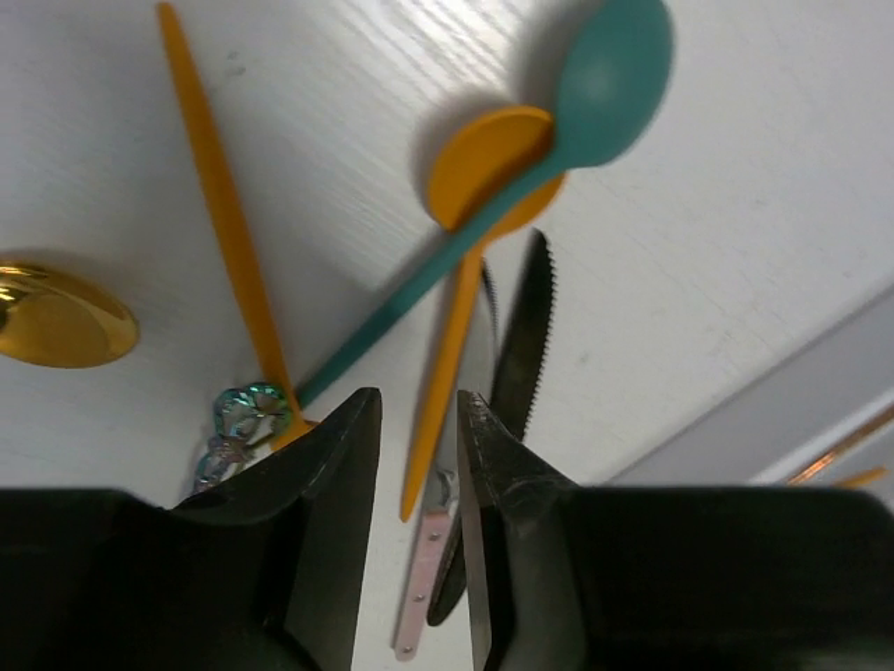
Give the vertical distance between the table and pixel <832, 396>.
2.6 cm
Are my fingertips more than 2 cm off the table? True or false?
true
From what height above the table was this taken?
15.8 cm
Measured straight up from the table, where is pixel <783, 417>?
2.1 cm
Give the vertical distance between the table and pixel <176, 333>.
0.0 cm
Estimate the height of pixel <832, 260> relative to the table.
0.0 cm
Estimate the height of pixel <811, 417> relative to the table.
2.9 cm
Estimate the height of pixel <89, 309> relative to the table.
1.7 cm
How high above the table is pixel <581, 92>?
1.9 cm
